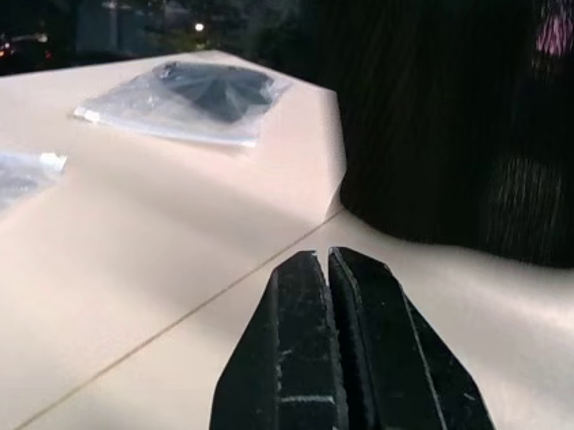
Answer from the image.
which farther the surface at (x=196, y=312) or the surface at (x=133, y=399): surface at (x=196, y=312)
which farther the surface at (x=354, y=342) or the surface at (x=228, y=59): surface at (x=228, y=59)
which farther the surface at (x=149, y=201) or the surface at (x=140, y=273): surface at (x=149, y=201)
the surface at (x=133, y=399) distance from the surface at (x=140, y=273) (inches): 3.9
